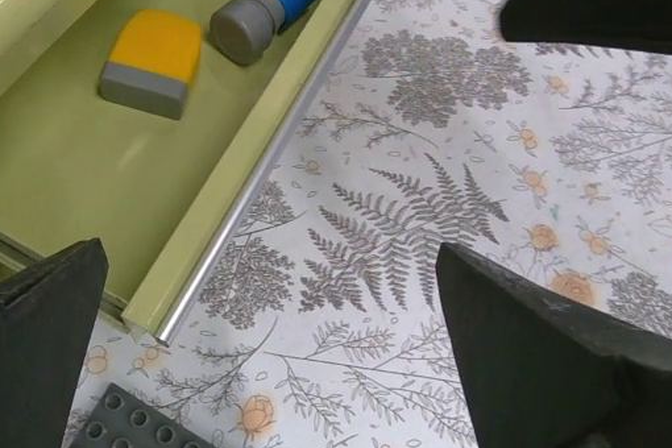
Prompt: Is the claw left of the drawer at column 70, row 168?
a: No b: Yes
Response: a: No

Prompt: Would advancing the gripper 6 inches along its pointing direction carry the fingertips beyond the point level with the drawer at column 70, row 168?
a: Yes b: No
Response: a: Yes

